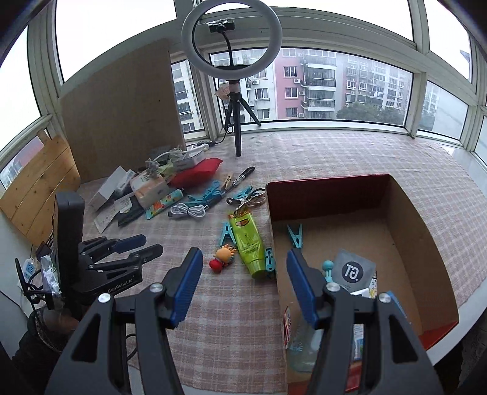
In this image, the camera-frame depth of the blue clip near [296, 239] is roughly 30 centimetres.
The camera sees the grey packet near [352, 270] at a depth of 24 centimetres.
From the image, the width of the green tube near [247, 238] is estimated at 4 centimetres.
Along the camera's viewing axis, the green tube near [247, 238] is 32 centimetres out.
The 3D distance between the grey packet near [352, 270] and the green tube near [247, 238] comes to 19 centimetres.
